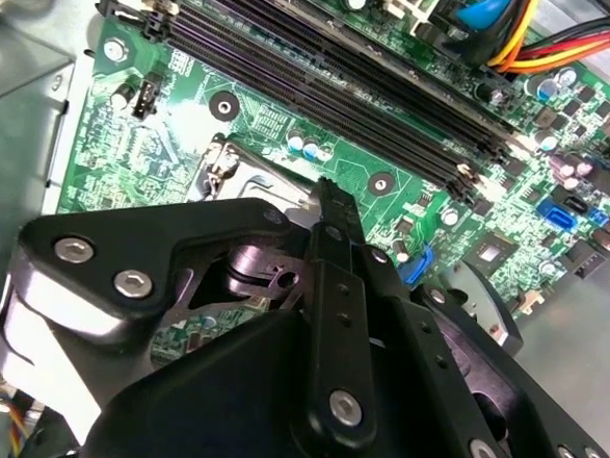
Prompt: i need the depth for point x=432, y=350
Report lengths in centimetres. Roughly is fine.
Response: 9 centimetres

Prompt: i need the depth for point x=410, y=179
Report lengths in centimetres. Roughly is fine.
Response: 19 centimetres

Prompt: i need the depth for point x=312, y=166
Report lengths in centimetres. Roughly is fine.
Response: 18 centimetres

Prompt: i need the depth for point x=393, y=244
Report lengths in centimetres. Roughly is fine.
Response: 20 centimetres

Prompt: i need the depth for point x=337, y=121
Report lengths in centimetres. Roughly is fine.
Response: 17 centimetres

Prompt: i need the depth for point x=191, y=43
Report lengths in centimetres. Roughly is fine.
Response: 15 centimetres

